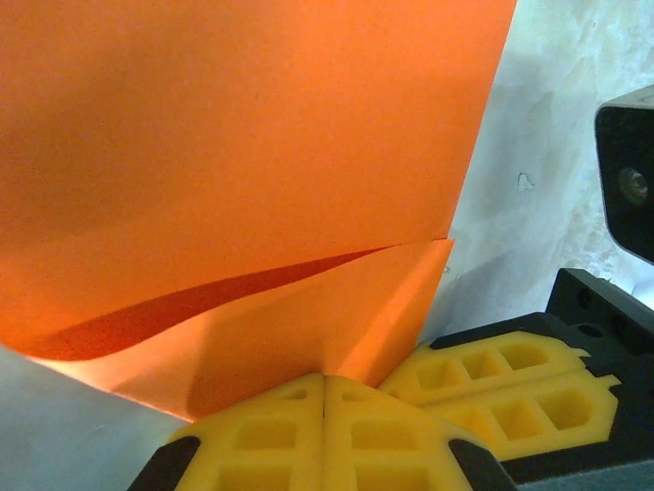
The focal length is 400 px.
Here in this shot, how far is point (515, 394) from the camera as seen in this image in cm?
9.7

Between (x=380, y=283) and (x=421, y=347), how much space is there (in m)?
0.040

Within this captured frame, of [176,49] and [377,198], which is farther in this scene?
[377,198]

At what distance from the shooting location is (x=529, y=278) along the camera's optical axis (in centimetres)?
18.1

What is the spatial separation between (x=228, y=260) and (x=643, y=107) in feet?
0.315

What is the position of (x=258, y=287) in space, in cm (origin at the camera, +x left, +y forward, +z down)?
(1.1, 6.9, 0.7)

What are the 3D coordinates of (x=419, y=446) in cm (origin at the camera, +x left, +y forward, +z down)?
(-1.6, 6.3, 3.1)

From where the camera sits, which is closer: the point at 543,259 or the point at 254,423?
the point at 254,423

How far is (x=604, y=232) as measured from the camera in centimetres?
26.2

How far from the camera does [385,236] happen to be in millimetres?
90

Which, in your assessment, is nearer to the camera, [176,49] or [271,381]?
[176,49]

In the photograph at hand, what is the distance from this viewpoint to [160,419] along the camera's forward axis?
0.217 ft

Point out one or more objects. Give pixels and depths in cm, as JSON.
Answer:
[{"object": "paper", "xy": [254, 153], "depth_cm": 6.0}]

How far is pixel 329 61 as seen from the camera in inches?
2.49

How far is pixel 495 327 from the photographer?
0.402ft

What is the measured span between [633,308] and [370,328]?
8.3 centimetres

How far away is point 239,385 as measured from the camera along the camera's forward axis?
74 mm

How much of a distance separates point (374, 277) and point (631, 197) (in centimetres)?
7.0
